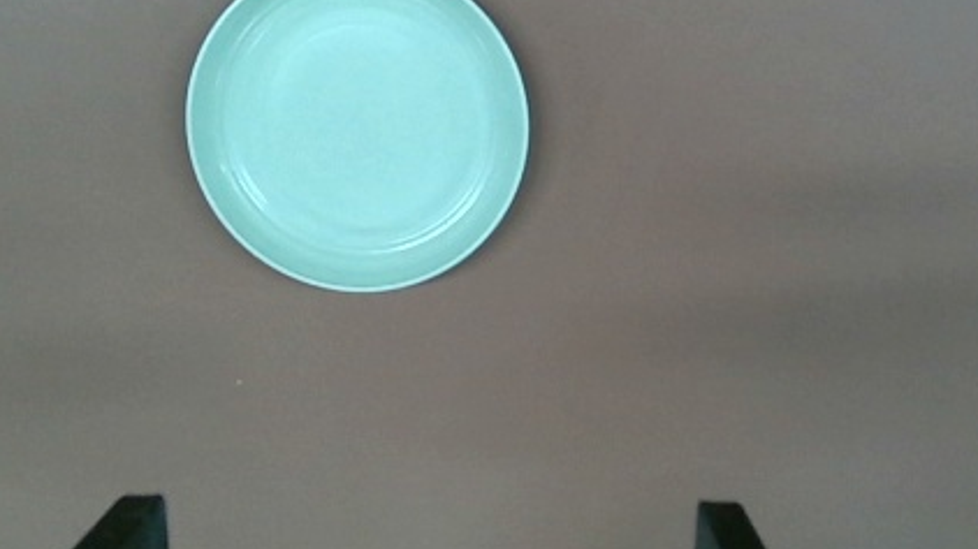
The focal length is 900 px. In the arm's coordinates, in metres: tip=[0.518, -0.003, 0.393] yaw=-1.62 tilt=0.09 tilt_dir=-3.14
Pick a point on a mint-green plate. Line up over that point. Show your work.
Mint-green plate: pixel (358, 112)
Where the gripper would land: (471, 163)
Error right in the image ≈ -0.068 m
Error up in the image ≈ 0.032 m
Image right, in the arm's axes = (cos(yaw), sin(yaw)) = (cos(-1.62), sin(-1.62)) = (-0.049, -0.999)
Image up, in the arm's axes = (-sin(yaw), cos(yaw)) = (0.999, -0.049)
Move = error right × image right + error up × image up = -0.068 × (-0.049, -0.999) + 0.032 × (0.999, -0.049) = (0.035, 0.066) m
New position = tip + move = (0.518, -0.003) + (0.035, 0.066) = (0.553, 0.063) m
Length of the move = √(0.035² + 0.066²) = 0.075 m
Lined up already (within 0.02 m)? 0.075 ≥ 0.02, so no
